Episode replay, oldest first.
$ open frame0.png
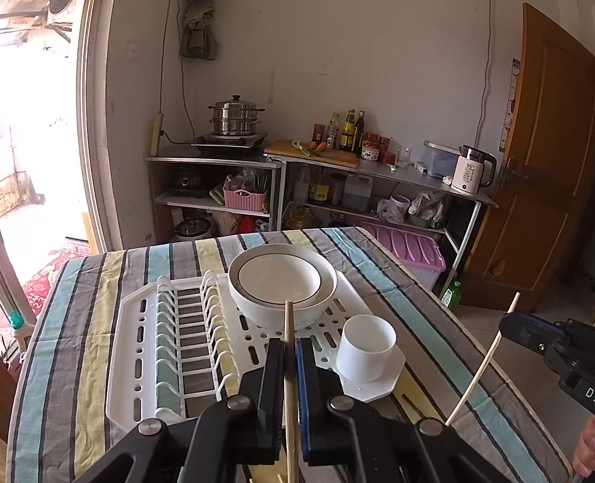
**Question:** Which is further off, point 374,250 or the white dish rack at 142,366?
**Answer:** Point 374,250.

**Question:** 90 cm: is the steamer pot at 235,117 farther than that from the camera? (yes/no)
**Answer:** Yes.

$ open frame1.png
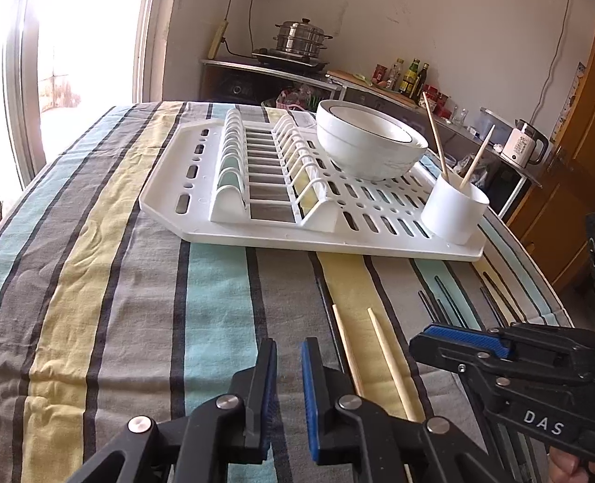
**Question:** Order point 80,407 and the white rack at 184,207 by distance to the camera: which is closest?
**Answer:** Point 80,407.

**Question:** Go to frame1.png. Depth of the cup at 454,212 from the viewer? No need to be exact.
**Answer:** About 28 cm.

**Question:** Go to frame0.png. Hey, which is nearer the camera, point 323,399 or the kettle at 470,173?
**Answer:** Point 323,399.

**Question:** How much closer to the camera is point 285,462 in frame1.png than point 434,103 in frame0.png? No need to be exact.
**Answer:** 133 cm.

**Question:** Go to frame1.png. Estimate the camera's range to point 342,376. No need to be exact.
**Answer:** About 9 cm.

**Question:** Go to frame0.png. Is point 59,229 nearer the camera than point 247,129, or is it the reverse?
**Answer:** Point 247,129.

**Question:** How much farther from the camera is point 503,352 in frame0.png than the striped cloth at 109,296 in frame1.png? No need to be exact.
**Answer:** 112 cm.

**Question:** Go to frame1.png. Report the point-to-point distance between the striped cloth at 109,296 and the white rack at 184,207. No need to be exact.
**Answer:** About 10 cm.

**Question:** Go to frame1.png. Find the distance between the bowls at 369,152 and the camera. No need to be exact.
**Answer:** About 32 cm.

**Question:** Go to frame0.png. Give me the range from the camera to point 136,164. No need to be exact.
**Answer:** About 128 cm.

